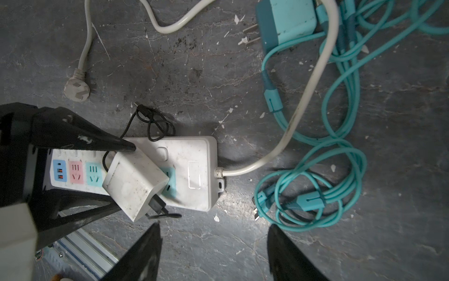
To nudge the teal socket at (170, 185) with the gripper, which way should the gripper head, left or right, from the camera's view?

Left.

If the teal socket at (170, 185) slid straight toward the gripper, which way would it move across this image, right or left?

Right.

